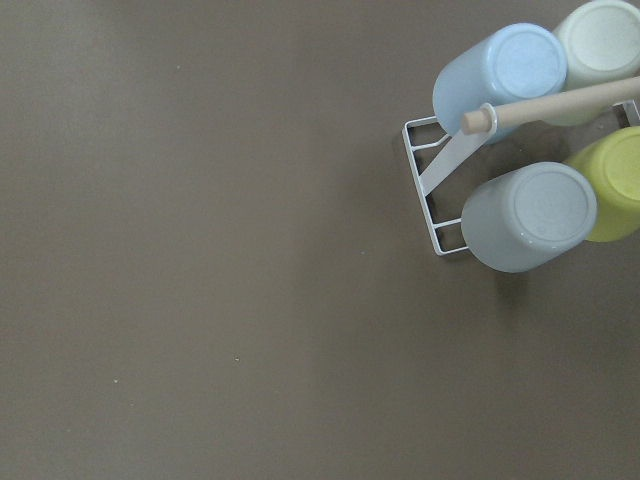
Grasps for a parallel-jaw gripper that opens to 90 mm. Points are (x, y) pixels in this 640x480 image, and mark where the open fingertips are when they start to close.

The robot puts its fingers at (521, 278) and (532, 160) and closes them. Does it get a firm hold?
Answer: Yes

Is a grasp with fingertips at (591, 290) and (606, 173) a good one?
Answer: No

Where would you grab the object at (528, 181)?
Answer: [[491, 164], [549, 278]]

